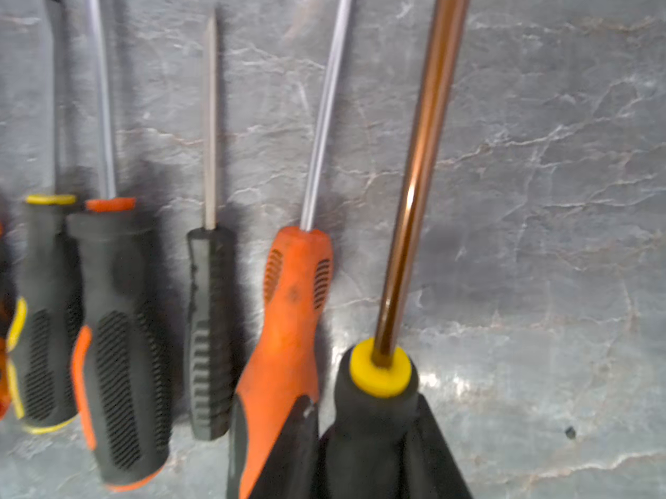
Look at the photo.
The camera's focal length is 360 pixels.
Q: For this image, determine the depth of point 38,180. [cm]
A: Roughly 14.7cm from the viewpoint.
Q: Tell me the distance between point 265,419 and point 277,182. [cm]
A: Close to 7.5cm.
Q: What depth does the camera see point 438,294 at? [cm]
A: 13.1cm from the camera.
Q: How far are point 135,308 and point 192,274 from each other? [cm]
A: Around 2.2cm.
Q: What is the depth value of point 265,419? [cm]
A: 12.2cm or so.
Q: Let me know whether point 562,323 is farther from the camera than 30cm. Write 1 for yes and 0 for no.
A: 0
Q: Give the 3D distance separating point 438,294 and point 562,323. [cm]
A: I get 4.5cm.
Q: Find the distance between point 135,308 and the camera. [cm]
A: Roughly 13.1cm.
